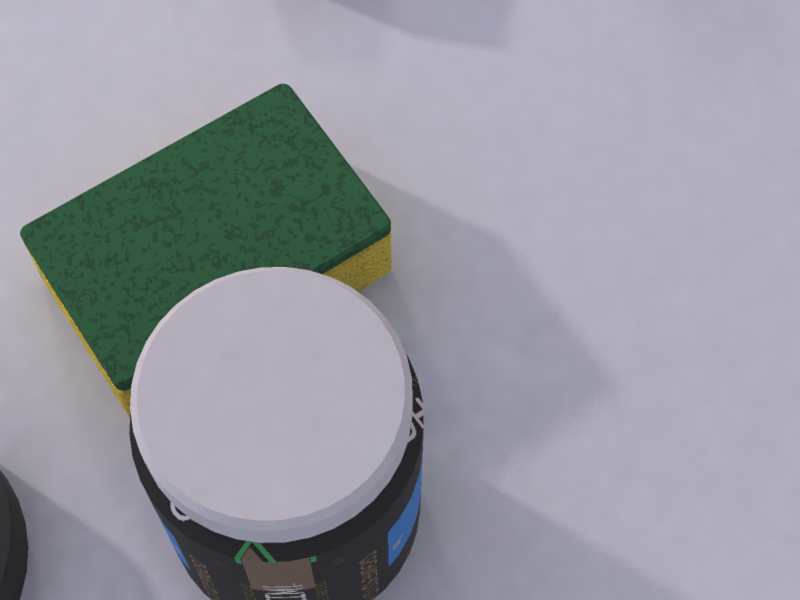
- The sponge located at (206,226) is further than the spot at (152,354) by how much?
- Roughly 9.3 centimeters.
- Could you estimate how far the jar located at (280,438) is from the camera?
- Roughly 38.1 centimeters.
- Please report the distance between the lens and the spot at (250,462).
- Roughly 37.8 centimeters.
